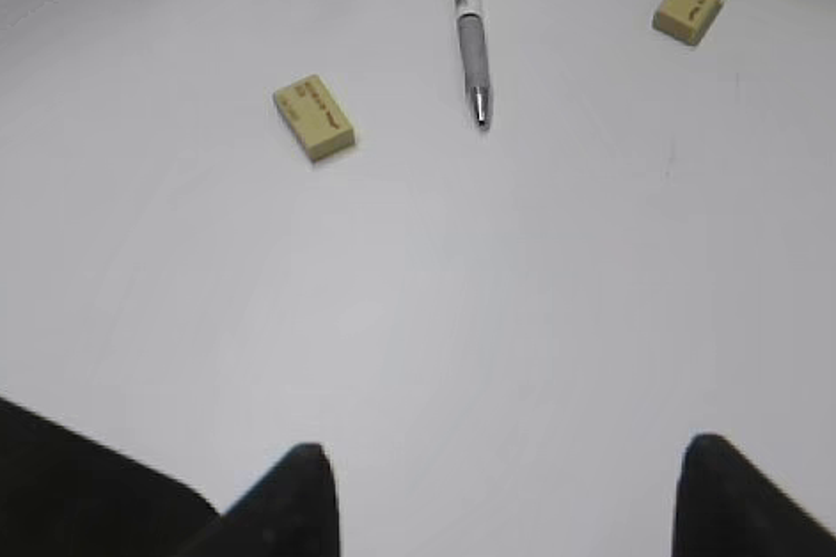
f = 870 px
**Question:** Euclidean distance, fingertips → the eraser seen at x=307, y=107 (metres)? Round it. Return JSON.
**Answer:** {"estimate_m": 0.28}

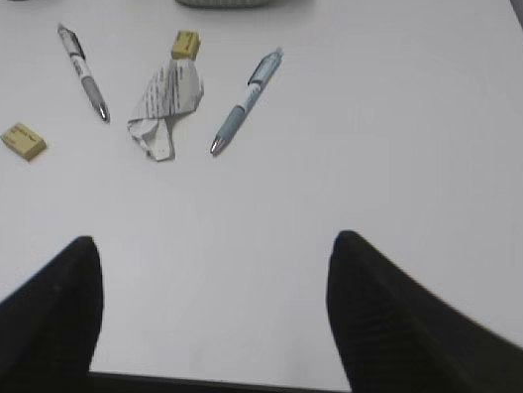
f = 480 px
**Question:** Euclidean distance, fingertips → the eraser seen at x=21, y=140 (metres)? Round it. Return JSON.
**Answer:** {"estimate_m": 0.34}

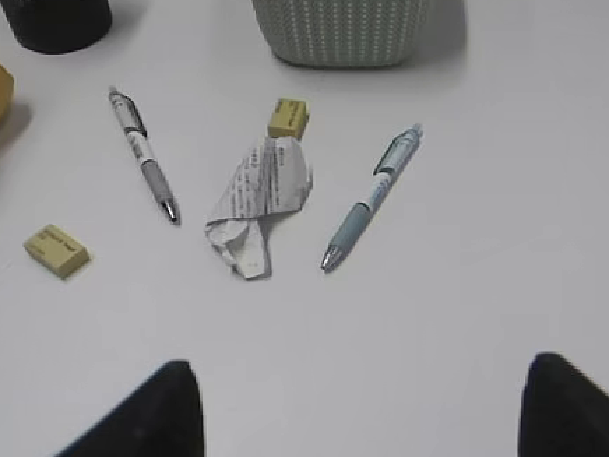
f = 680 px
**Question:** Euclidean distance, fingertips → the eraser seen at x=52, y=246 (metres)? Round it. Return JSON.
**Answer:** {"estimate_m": 0.35}

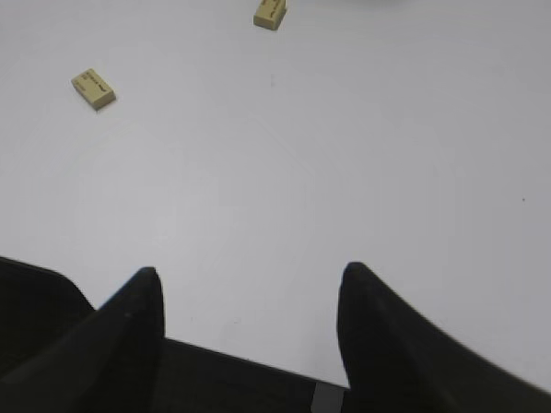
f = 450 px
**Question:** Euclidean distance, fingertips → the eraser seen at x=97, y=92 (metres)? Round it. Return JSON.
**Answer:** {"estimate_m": 0.31}

